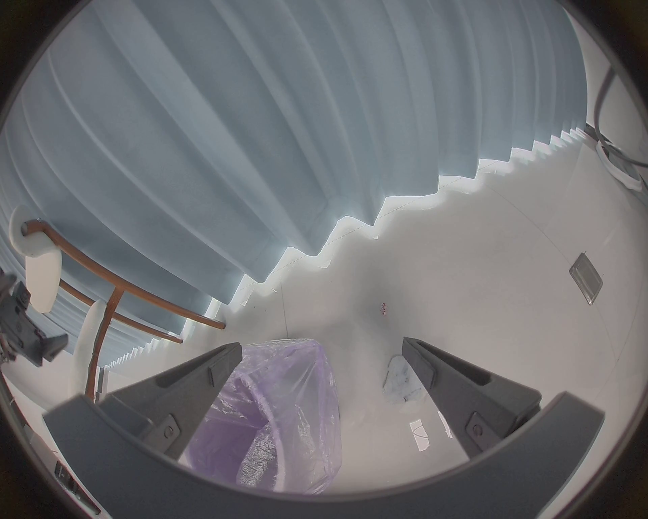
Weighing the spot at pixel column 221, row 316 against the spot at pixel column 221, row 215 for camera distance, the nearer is the spot at pixel column 221, row 215.
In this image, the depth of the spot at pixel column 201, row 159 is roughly 31.2 cm.
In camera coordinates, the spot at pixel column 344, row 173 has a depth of 41.6 cm.
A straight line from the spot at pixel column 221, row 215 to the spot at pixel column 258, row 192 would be 12.5 cm long.
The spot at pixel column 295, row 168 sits 38.8 cm from the camera.
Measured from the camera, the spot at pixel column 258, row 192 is 38.1 cm away.
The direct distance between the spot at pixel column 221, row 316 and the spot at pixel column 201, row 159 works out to 53.0 cm.
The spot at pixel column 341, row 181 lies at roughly 44.1 cm from the camera.
